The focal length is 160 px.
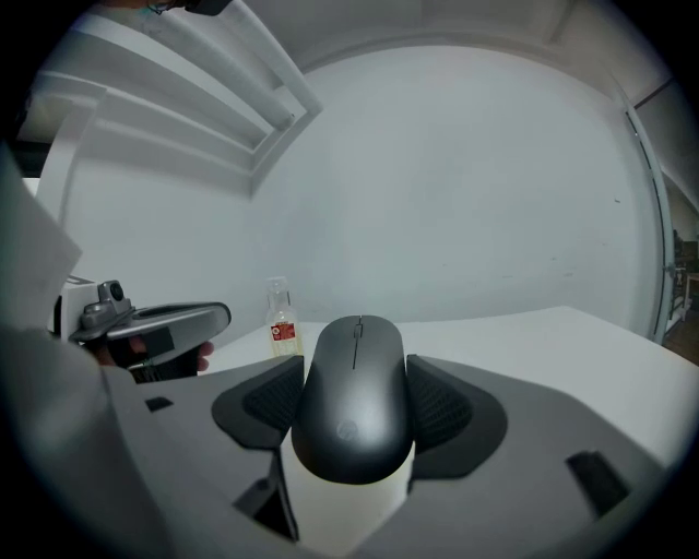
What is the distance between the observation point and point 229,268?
2.408 feet

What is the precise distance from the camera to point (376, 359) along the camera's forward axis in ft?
0.279

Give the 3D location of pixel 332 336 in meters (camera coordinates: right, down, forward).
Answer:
(-0.013, 0.037, 0.101)

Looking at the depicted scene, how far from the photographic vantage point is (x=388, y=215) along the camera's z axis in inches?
25.84

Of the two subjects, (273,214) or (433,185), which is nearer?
(433,185)

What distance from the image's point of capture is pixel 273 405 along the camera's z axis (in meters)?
0.057

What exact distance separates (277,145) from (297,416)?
1.192 metres

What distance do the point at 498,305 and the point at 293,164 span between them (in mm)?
1198

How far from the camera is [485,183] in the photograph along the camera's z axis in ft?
1.712

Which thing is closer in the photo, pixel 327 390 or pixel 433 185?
pixel 327 390

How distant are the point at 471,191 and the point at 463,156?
16.5cm

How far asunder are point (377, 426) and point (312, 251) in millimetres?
776

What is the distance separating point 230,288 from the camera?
0.731m

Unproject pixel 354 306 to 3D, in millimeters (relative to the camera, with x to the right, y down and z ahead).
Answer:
(4, 131, 747)

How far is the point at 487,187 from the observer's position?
0.521 m

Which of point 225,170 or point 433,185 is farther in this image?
point 225,170

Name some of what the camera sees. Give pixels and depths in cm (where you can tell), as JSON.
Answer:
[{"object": "small clear bottle", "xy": [281, 320]}, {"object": "dark grey computer mouse", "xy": [354, 397], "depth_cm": 6.7}]

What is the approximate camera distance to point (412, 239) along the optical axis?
63.9cm
